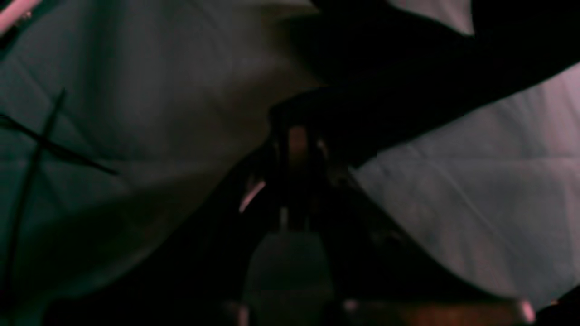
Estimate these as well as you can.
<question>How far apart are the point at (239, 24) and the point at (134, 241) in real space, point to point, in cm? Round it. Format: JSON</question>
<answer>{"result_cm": 17}</answer>
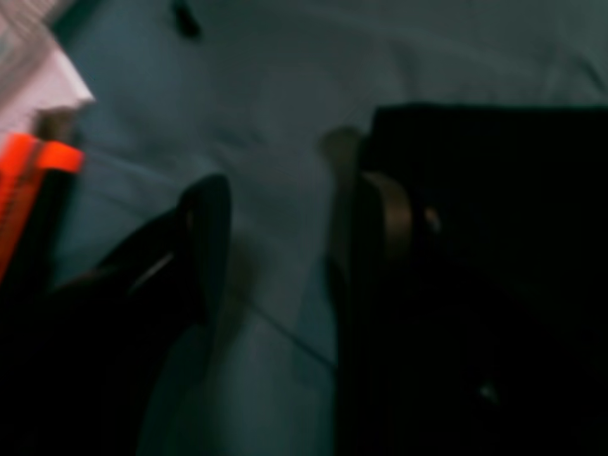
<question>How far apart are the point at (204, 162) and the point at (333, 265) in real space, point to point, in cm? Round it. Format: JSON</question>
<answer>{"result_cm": 8}</answer>
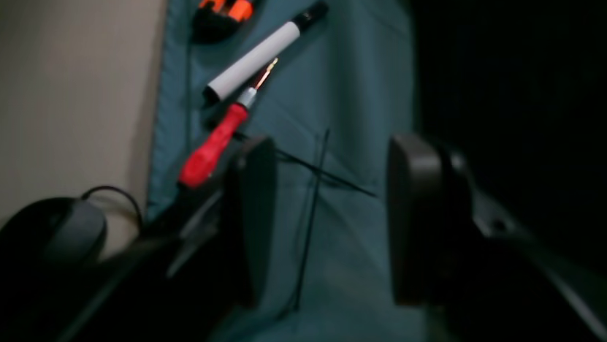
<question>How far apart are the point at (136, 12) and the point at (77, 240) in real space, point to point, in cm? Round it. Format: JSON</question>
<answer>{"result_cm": 21}</answer>
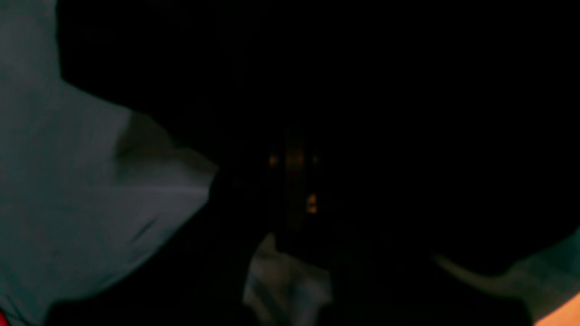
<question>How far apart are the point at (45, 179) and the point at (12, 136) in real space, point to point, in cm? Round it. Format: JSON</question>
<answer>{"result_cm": 3}</answer>
